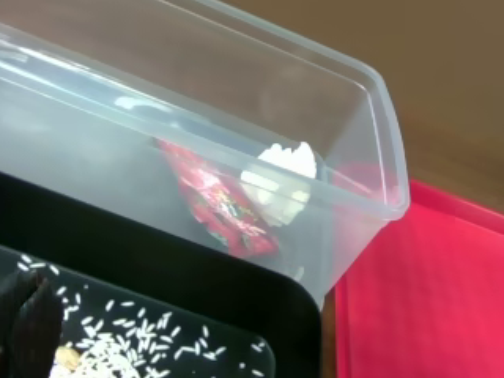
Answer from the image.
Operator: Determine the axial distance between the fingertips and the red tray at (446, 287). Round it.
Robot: approximately 22 cm
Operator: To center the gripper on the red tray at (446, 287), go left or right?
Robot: right
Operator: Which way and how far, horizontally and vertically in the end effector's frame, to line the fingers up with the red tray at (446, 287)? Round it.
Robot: 11 cm right, 22 cm down
